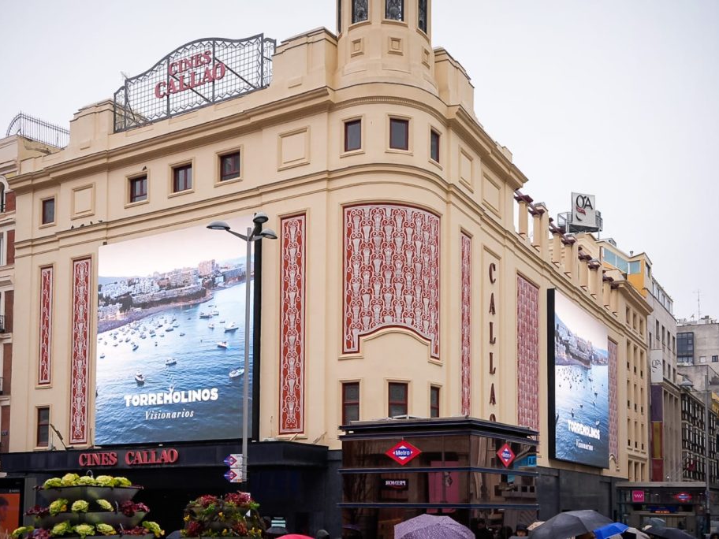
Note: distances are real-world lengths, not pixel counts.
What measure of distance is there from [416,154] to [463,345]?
764 centimetres

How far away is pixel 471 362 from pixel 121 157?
54.1ft

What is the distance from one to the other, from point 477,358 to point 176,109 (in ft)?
51.6

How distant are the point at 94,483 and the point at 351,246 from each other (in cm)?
2478

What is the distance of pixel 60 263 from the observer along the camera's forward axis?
47.5m

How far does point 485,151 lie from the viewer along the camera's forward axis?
45228mm

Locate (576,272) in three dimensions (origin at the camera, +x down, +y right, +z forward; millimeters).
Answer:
(156, 12324, 63535)

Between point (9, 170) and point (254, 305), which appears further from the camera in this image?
point (9, 170)

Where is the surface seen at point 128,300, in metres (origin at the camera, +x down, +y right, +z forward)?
(1.24, -9.22, 44.62)

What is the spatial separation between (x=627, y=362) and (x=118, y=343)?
40.8 metres

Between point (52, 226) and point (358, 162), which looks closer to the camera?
point (358, 162)

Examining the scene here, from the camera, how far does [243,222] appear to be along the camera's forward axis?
41686 millimetres

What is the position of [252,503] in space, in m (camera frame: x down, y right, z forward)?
(3.60, -1.64, 17.16)

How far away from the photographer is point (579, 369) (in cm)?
5912

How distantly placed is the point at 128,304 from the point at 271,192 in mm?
8053

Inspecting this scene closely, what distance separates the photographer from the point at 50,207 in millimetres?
49052

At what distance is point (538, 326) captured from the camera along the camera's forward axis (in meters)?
53.1

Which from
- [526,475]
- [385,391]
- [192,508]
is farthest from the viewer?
[385,391]

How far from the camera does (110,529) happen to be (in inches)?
571

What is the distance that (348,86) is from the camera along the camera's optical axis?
39842 millimetres

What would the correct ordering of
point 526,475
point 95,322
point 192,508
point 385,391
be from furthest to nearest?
point 95,322 → point 385,391 → point 526,475 → point 192,508

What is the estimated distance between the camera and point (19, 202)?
4985 cm

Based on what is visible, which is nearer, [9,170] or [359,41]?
[359,41]
